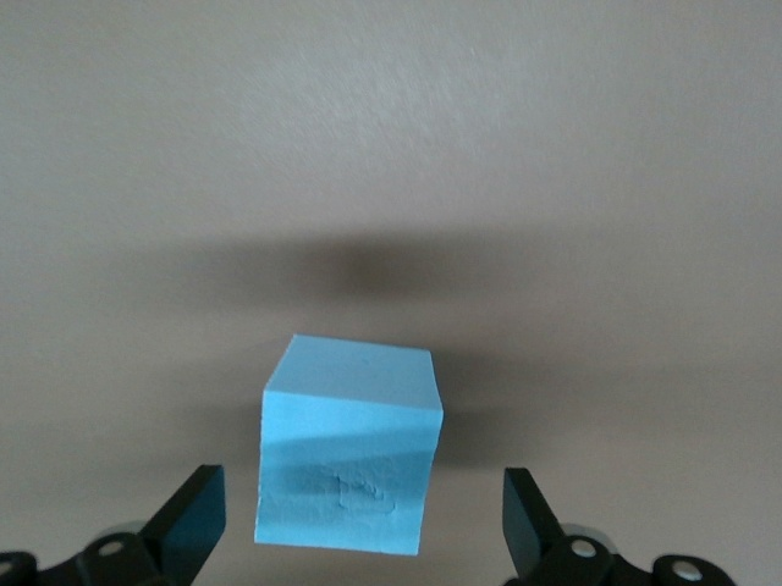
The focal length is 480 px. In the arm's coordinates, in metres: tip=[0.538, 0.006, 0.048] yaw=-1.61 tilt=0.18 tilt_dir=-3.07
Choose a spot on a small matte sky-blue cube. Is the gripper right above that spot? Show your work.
Small matte sky-blue cube: pixel (351, 420)
Spot straight below the gripper: (365, 477)
Offset right in the picture ≈ -0.003 m
Offset up in the picture ≈ 0.028 m
Picture right, in the arm's axes = (cos(yaw), sin(yaw)) = (cos(-1.61), sin(-1.61)) = (-0.039, -0.999)
Picture up, in the arm's axes = (-sin(yaw), cos(yaw)) = (0.999, -0.039)
Move = offset right * picture right + offset up * picture up = -0.003 * (-0.039, -0.999) + 0.028 * (0.999, -0.039) = (0.028, 0.002) m
New position = tip + move = (0.538, 0.006) + (0.028, 0.002) = (0.566, 0.008) m
Distance to move = sqrt(0.028^2 + 0.002^2) = 0.028 m
Lined up (within 0.02 m)? 0.028 >= 0.02, so no
